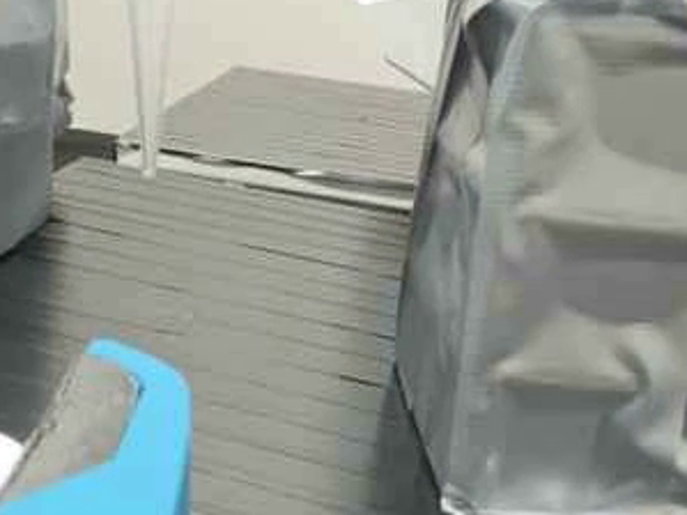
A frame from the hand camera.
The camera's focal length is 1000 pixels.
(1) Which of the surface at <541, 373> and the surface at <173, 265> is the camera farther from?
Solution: the surface at <173, 265>
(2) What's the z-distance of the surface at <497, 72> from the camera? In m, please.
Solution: 0.200 m
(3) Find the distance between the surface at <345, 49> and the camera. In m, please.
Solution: 1.095 m
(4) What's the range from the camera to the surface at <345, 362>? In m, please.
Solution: 0.293 m
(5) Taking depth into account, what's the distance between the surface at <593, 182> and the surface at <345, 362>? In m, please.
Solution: 0.113 m
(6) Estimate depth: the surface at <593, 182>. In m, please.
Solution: 0.201 m
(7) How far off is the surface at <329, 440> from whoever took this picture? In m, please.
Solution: 0.251 m
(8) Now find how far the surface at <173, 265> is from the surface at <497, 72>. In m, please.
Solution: 0.176 m
